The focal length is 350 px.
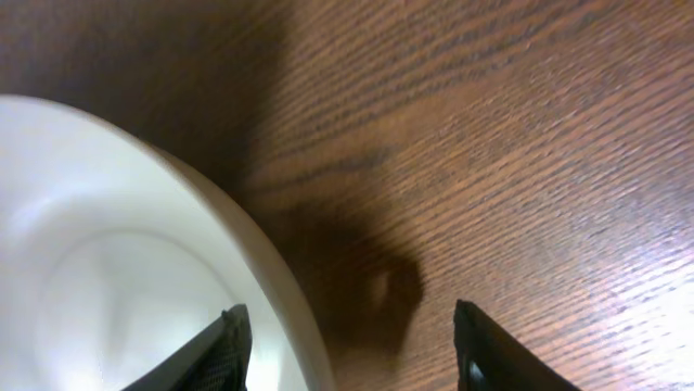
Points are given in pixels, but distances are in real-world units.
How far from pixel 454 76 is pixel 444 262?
0.059m

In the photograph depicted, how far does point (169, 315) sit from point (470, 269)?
11.7cm

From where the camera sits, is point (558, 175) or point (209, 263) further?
point (209, 263)

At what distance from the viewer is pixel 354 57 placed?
0.389 ft

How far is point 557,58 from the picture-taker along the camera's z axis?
4.07 inches

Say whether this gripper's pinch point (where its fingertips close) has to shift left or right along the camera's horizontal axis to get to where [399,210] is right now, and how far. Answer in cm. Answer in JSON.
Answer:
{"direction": "right", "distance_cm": 1.9}

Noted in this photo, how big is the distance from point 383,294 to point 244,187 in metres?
0.063

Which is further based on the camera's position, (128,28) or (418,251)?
(128,28)

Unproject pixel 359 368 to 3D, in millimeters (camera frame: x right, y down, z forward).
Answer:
(6, 62, 124)

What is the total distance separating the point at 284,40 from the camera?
125 mm

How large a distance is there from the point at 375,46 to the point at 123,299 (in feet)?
0.465

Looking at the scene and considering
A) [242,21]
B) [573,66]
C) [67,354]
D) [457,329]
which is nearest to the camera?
[457,329]

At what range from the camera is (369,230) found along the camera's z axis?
12.0 centimetres

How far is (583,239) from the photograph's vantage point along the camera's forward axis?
0.341ft

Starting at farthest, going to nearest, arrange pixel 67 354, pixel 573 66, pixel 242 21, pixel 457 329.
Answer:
1. pixel 67 354
2. pixel 242 21
3. pixel 573 66
4. pixel 457 329

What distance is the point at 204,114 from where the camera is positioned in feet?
0.440

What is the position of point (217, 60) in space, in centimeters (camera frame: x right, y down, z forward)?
(-4.7, -5.0, 13.1)

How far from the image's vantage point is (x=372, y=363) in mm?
122

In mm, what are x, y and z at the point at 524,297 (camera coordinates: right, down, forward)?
(56, 32, 109)

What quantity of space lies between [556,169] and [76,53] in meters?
0.190

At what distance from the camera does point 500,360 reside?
6.4 centimetres

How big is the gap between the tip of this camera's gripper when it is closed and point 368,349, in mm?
35

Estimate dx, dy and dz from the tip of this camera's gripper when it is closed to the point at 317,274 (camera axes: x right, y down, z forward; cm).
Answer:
(-0.9, -0.6, 3.1)

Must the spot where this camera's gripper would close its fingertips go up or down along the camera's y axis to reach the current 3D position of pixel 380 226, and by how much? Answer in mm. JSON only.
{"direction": "up", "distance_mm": 24}

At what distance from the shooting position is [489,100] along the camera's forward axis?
0.109m

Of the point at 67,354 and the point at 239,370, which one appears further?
the point at 67,354

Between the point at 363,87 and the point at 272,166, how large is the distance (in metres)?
0.043
